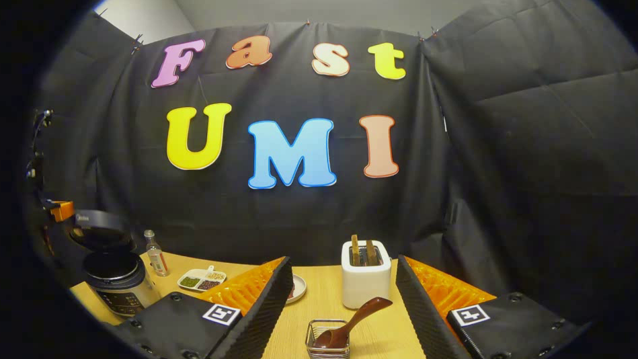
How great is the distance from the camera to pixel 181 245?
2.723 feet

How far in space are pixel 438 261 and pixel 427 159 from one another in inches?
22.76

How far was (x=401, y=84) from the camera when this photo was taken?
1013 millimetres

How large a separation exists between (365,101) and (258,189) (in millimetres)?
680

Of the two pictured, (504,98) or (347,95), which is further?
(347,95)

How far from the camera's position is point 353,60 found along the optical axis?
1.00 meters

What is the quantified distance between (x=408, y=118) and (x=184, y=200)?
1.17m

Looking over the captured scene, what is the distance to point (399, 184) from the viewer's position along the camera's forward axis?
38.35 inches

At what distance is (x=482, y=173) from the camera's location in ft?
2.32

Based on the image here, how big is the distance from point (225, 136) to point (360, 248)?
2.464 feet

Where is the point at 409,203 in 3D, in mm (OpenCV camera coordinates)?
(433, 135, 973)

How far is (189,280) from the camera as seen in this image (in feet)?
1.90

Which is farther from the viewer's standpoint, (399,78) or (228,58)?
(399,78)

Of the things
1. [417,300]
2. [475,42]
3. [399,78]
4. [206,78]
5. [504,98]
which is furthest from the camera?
[399,78]

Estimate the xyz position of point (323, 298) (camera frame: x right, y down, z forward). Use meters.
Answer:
(-0.001, 0.394, 0.547)

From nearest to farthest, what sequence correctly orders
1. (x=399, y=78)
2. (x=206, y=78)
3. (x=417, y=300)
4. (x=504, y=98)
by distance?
1. (x=417, y=300)
2. (x=504, y=98)
3. (x=206, y=78)
4. (x=399, y=78)

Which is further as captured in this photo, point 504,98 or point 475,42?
point 475,42

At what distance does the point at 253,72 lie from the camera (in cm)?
92.4

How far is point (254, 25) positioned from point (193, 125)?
787 millimetres

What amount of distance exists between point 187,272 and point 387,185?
37.59 inches

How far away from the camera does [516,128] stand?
0.51 meters

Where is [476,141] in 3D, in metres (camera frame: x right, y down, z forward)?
(0.670, -0.181, 0.734)

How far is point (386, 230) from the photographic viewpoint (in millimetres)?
955
